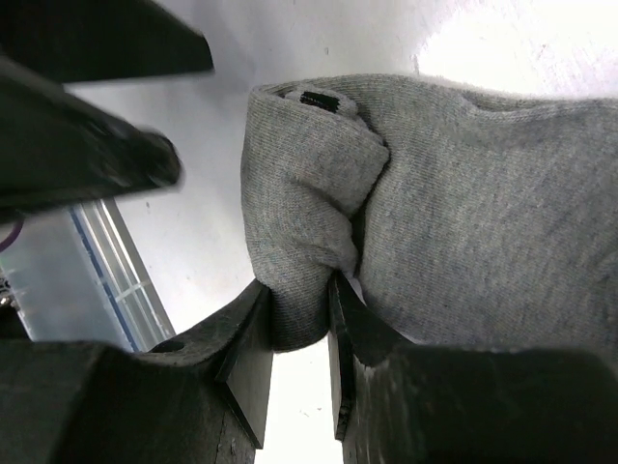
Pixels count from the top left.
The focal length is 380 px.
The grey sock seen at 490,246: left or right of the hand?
Right, as far as I can tell.
